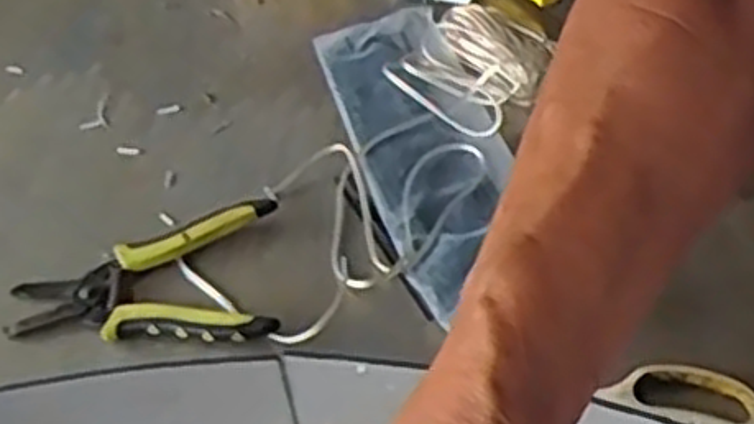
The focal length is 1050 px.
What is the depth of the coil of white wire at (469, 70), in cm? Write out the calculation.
Edge pixels: (425, 29), (532, 105)
True span parallel to the image plane ≈ 9.7 cm
Span in pixels = √((532 − 425)² + (105 − 29)²) = 131 px
Distance from the camera = focal length × true span / span in pixels = 1050 × 9.7 / 131 = 77.7 cm
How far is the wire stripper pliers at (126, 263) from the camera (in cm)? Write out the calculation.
Edge pixels: (7, 327), (277, 327)
True span parallel to the image plane ≈ 16.6 cm
Span in pixels = 277 − 7 = 270 px
Distance from the camera = focal length × true span / span in pixels = 1050 × 16.6 / 270 = 64.6 cm
